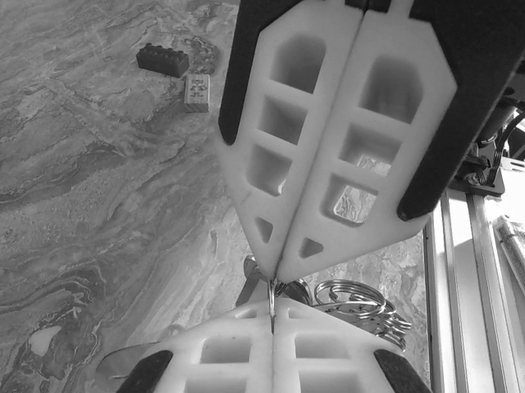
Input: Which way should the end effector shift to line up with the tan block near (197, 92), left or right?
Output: Left
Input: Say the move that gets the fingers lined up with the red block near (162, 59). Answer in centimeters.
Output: 14.5 cm to the left and 5.4 cm up
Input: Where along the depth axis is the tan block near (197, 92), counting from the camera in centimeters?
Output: 40.1 cm
